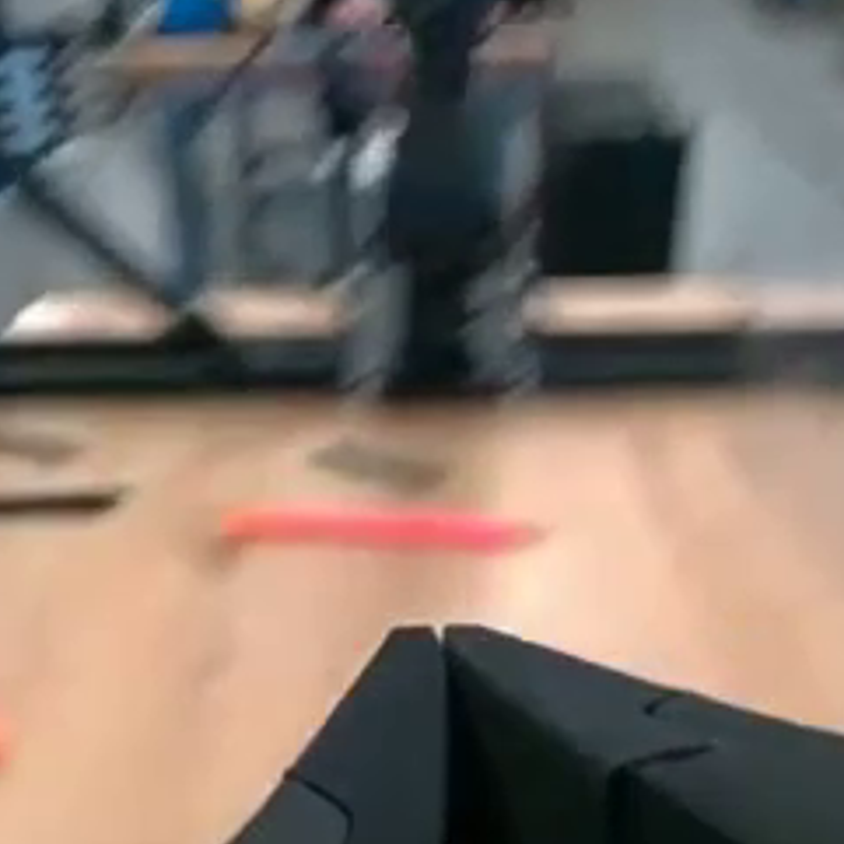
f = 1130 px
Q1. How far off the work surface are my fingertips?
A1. 11.8 inches

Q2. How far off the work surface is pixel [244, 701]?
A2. 0.0 inches

